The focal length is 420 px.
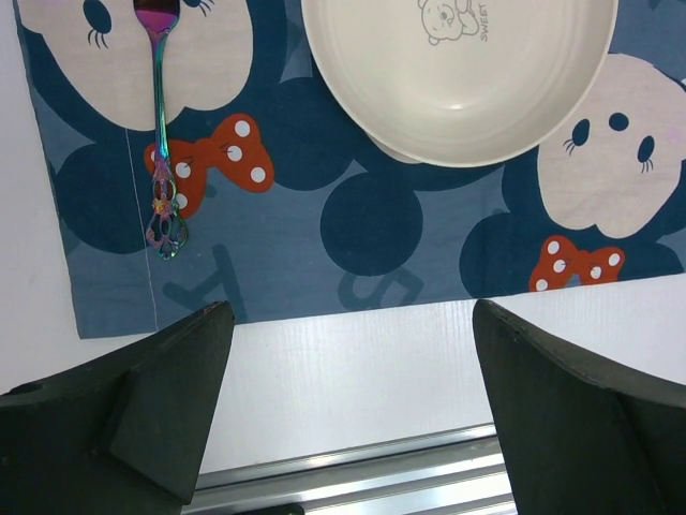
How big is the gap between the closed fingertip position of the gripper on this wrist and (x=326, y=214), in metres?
0.147

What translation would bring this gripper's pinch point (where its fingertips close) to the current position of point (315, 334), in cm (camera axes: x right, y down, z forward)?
(-2.5, 3.6, 15.3)

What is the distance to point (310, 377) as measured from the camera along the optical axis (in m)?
0.308

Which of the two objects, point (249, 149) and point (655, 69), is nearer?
point (249, 149)

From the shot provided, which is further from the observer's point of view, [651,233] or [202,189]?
[651,233]

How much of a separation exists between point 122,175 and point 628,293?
1.263ft

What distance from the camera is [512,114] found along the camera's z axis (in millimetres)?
287

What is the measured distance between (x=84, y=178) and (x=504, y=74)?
0.283m

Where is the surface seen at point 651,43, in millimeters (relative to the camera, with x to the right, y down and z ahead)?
(218, -154, 298)

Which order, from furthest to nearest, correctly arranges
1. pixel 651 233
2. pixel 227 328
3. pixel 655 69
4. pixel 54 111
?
1. pixel 651 233
2. pixel 655 69
3. pixel 54 111
4. pixel 227 328

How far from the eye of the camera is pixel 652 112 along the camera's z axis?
12.13 inches

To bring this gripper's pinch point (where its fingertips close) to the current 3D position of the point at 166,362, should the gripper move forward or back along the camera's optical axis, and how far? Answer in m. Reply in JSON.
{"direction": "back", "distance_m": 0.051}

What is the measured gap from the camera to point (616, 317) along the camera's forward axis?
0.338 metres

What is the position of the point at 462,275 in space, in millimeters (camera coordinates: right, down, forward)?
(84, 13, 309)

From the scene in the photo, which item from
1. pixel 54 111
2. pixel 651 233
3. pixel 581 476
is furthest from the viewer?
pixel 651 233

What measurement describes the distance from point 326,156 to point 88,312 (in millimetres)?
188

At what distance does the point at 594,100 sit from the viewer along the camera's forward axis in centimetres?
30.0

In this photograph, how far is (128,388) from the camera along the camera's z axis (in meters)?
0.082

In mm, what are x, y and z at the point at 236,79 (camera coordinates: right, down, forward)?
(-70, -112, 261)

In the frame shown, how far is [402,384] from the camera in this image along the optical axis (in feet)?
1.052

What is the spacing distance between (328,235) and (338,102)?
0.088 m

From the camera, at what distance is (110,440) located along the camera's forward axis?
0.249 ft

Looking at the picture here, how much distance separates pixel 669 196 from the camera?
12.73 inches

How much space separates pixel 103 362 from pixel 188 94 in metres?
0.214

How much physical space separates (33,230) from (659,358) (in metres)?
0.483

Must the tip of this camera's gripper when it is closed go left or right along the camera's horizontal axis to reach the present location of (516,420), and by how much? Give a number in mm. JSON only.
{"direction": "right", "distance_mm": 43}

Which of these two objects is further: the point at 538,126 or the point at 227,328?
the point at 538,126
